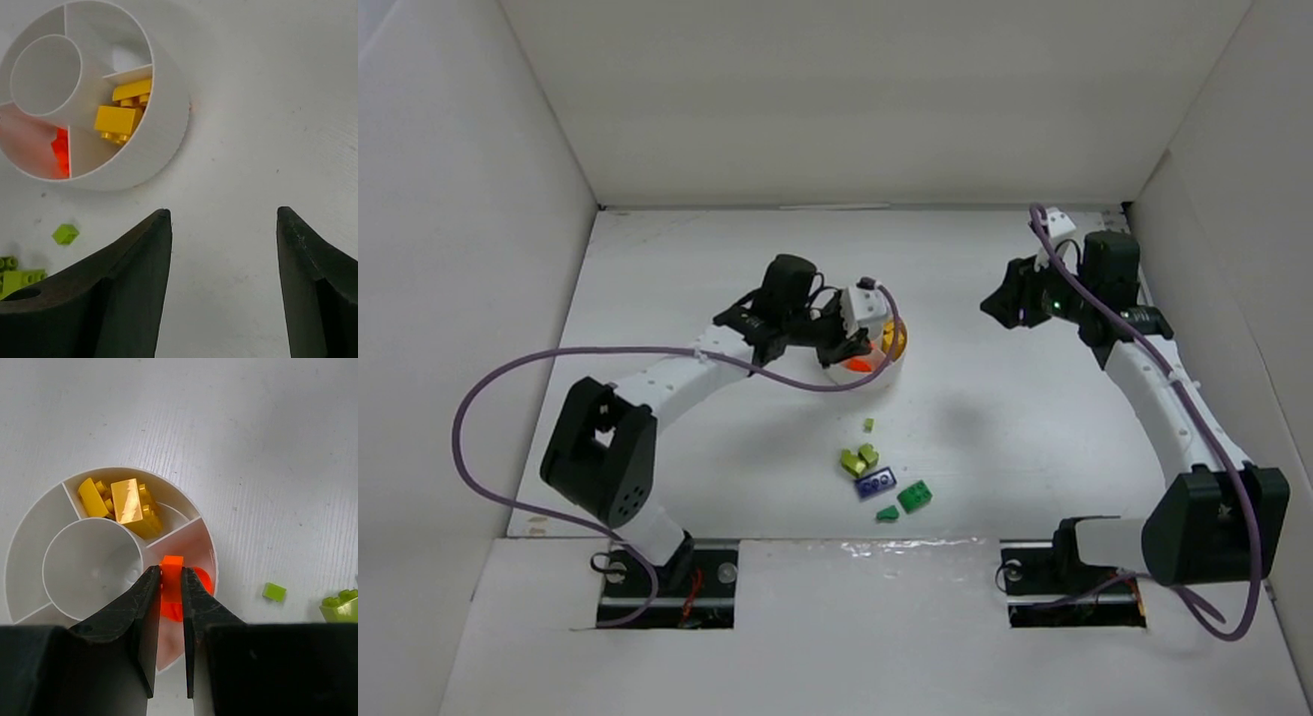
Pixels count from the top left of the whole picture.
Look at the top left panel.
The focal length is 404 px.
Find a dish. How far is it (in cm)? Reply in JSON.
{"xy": [160, 141], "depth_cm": 31.0}
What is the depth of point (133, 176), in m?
0.320
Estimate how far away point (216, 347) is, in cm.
32.8
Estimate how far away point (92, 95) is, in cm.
28.4
